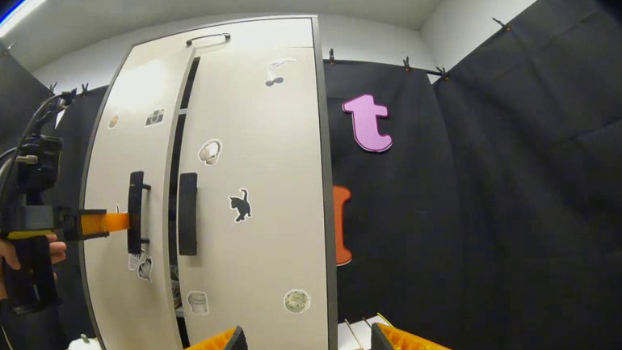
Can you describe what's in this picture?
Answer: A tall pale cabinet decorated with stickers stands in front of black curtains, while a hand holds a black and orange gripper up to one of its door handles.
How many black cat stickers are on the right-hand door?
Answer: One
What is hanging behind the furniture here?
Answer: Black fabric curtains
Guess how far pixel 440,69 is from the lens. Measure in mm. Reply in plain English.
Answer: 1168 millimetres from the camera.
